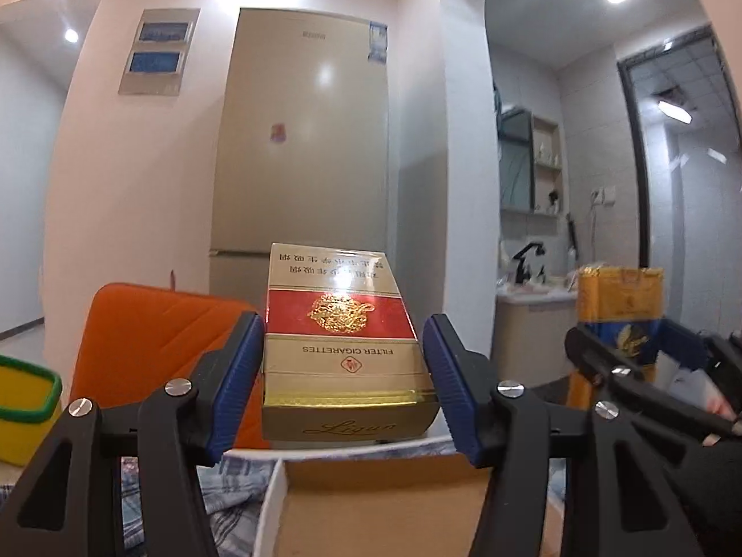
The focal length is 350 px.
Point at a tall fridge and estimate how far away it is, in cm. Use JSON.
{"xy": [305, 133], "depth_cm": 100.6}
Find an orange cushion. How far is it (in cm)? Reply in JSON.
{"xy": [154, 339], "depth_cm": 46.3}
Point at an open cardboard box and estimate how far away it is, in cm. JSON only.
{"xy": [376, 522], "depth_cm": 23.6}
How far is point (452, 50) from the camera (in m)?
1.241
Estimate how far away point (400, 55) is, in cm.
164.2
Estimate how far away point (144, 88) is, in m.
1.349
